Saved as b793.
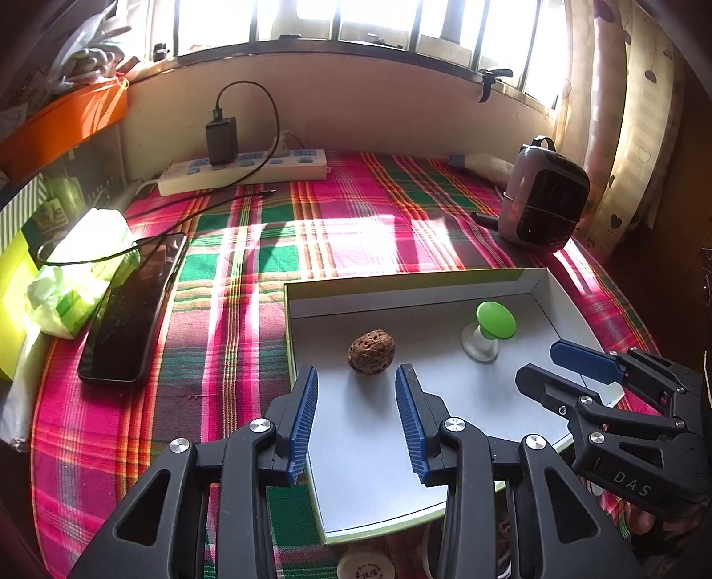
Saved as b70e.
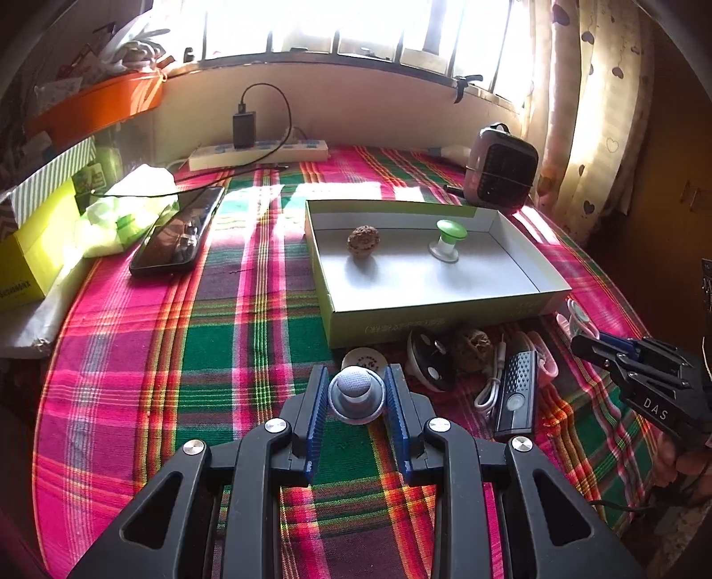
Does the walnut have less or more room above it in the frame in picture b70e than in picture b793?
less
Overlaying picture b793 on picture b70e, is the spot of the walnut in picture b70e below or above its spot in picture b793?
above
